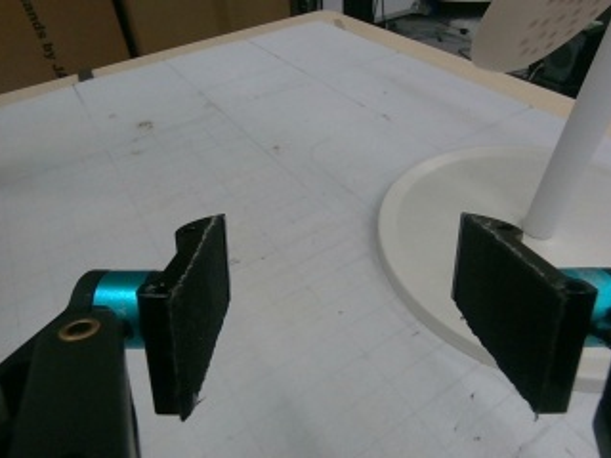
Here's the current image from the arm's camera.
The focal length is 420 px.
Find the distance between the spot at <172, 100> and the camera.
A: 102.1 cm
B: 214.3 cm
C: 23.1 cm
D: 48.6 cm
D
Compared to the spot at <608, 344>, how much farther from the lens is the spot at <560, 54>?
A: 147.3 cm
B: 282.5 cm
A
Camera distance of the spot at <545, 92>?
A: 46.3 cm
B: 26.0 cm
A
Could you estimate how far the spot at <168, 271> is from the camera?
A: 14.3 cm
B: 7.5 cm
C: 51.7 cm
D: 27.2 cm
B
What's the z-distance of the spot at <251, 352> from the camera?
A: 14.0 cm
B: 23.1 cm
B
